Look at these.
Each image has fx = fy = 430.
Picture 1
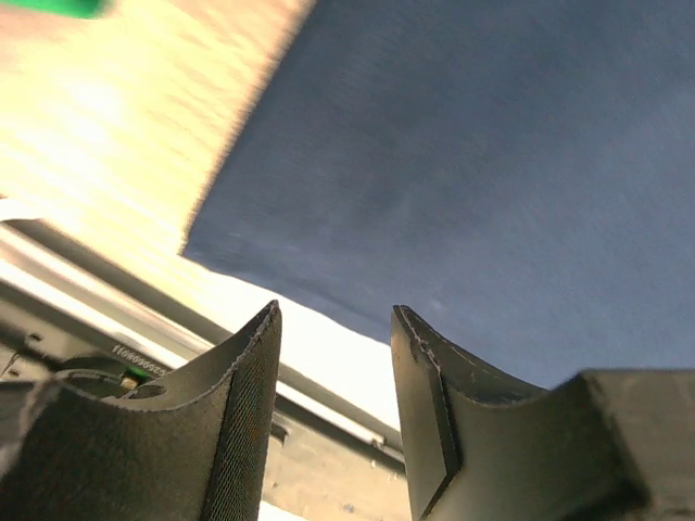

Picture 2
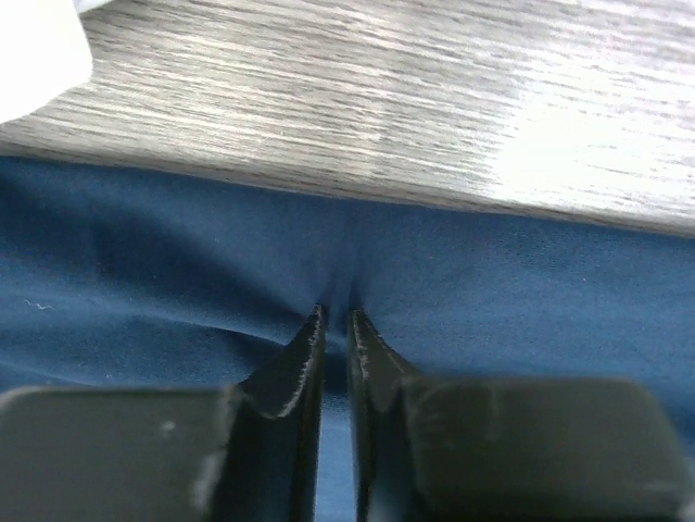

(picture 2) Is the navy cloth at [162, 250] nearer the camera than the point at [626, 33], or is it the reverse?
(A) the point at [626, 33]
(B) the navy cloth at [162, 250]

A

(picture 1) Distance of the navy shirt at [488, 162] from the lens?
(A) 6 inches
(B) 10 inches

A

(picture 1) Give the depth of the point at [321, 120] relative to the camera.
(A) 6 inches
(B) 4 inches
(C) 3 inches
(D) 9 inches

A

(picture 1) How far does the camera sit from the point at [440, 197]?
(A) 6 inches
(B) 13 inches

A

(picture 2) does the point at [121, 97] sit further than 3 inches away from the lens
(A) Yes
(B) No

A

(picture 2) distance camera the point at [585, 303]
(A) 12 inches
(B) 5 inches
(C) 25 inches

B

